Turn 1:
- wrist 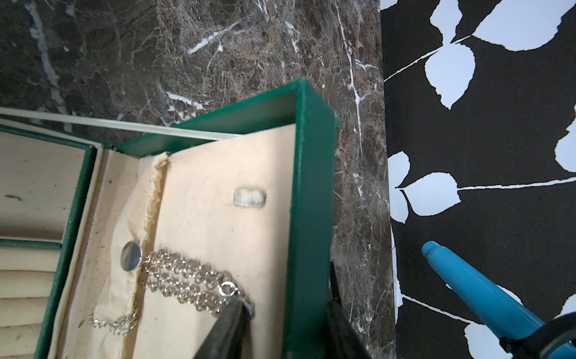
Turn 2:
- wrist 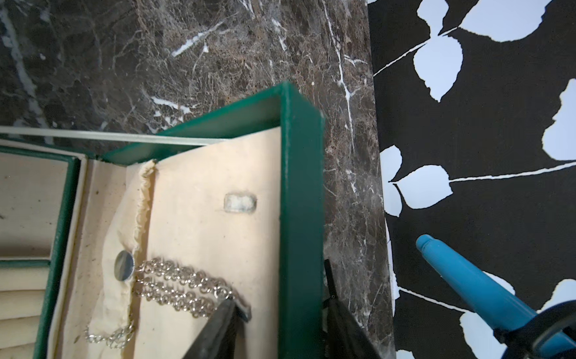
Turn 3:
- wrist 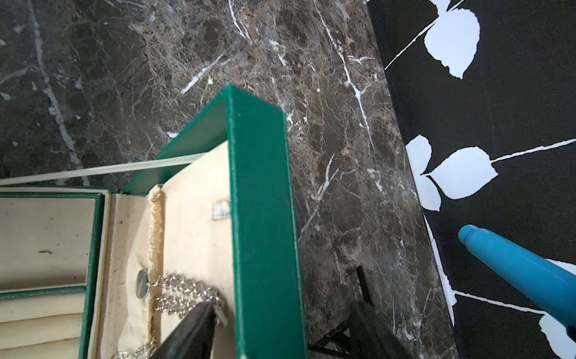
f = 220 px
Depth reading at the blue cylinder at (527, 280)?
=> Around 186 millimetres.
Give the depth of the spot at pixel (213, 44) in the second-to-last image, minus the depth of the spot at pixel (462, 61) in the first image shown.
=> -98 millimetres.
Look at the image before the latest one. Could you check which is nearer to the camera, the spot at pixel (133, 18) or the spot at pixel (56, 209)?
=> The spot at pixel (56, 209).
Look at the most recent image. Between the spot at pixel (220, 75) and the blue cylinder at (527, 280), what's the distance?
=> Around 378 millimetres.
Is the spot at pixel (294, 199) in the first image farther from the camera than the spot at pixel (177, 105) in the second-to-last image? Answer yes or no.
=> No.
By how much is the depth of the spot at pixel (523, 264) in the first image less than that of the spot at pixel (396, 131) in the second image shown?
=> 136 millimetres.
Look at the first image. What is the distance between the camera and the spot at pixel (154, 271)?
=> Around 128 millimetres.
